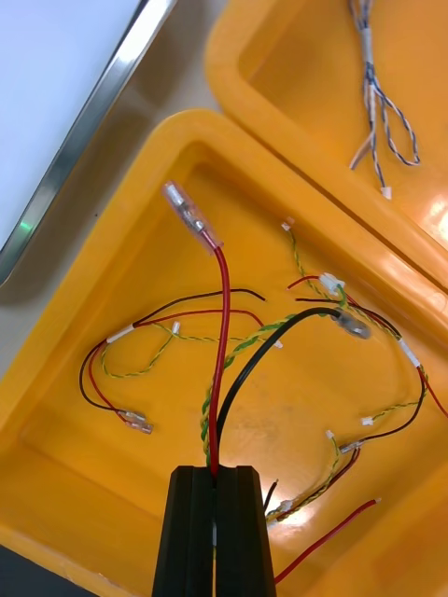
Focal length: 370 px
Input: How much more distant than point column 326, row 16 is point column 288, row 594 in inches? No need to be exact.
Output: 5
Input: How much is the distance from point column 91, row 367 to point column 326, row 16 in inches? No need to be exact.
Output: 11
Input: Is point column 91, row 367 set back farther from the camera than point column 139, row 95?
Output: yes
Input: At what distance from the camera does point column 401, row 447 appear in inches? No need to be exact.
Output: 12
